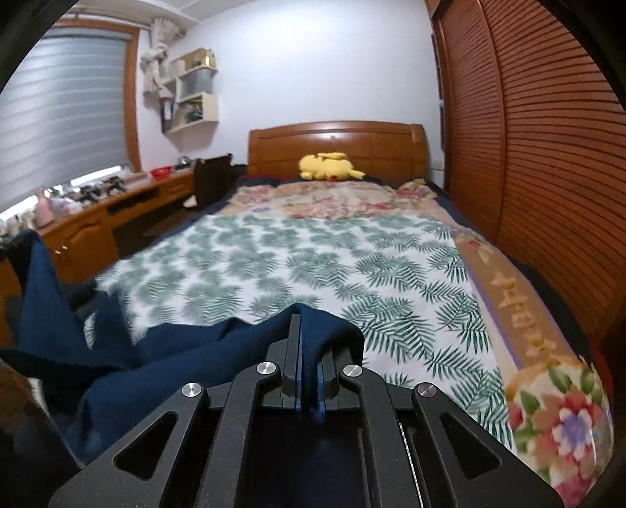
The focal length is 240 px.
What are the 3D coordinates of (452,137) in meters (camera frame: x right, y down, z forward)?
(0.933, -0.787, 1.191)

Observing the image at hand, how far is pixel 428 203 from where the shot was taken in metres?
1.208

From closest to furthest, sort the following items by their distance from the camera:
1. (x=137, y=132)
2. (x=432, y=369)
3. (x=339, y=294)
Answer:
(x=432, y=369), (x=339, y=294), (x=137, y=132)

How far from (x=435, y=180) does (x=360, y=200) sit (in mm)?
903

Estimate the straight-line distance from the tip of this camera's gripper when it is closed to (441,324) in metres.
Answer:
0.400

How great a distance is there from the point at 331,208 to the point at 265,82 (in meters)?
1.423

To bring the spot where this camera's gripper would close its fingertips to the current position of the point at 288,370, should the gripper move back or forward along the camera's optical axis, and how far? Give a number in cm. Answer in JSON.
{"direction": "back", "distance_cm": 4.8}

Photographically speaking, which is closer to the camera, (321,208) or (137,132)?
(321,208)

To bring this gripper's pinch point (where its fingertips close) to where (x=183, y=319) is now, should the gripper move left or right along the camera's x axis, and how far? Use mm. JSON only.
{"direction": "left", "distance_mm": 284}

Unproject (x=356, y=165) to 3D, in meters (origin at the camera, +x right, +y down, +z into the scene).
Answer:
(0.377, -0.712, 1.701)

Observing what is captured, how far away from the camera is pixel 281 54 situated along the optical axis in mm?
1520

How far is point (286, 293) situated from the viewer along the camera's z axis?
571mm

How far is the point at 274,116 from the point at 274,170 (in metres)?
0.515

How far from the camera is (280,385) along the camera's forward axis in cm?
7.9

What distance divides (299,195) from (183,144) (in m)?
1.566

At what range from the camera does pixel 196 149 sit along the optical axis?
6.762ft

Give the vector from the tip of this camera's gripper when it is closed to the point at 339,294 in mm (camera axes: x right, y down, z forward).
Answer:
(74, 44, 424)

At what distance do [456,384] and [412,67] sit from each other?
2151 mm

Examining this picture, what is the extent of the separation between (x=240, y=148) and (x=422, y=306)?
6.803 feet

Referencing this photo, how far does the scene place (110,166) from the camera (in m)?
1.366

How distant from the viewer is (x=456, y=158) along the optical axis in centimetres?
119.5

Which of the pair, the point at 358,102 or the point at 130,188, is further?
the point at 358,102

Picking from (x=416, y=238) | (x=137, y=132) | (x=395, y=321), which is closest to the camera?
(x=395, y=321)

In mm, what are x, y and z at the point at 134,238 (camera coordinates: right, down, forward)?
(-1192, -149, 1352)

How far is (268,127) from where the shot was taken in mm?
1848

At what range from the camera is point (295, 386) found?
75 mm

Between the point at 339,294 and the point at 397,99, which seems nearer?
the point at 339,294
